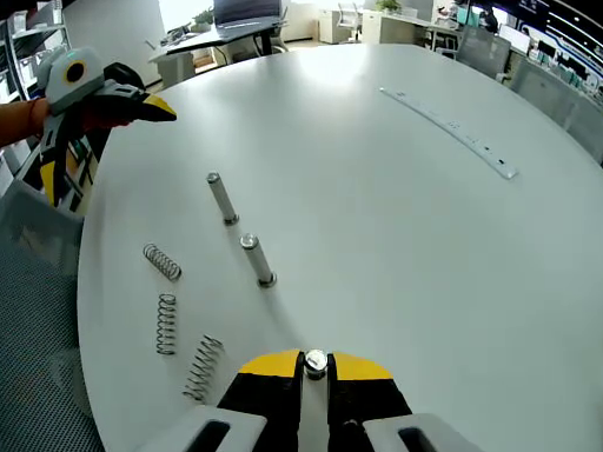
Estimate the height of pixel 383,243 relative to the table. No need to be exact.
0 mm
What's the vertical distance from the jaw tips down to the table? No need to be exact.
49 mm
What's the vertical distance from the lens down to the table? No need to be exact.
187 mm
